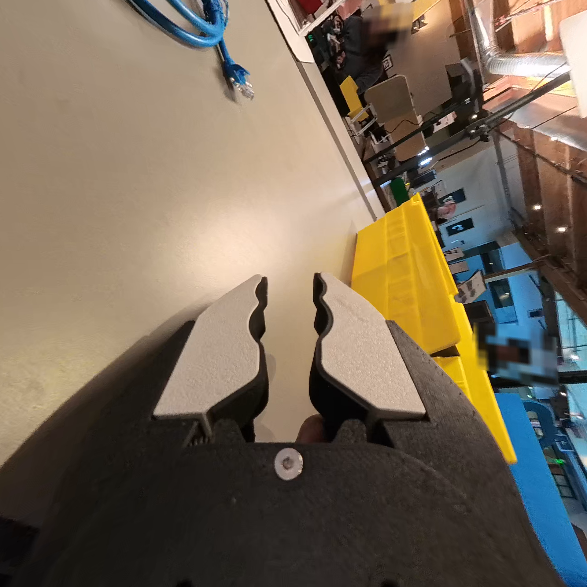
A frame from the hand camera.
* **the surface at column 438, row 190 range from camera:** 430.9 cm
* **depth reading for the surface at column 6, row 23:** 9.7 cm
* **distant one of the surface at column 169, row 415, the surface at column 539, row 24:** the surface at column 539, row 24
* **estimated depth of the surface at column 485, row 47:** 457.5 cm
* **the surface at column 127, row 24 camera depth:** 14.7 cm
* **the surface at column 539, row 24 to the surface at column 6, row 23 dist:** 690.1 cm
